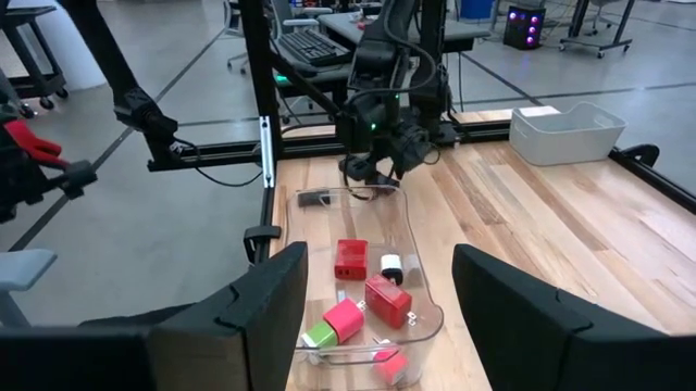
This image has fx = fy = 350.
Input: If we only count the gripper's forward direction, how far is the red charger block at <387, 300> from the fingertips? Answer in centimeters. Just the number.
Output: 26.2
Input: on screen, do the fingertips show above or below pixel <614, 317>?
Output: above
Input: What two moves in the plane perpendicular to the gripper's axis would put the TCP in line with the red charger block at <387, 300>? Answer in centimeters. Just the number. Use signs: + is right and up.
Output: 3.8, -21.2
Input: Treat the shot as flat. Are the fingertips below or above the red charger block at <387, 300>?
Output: above
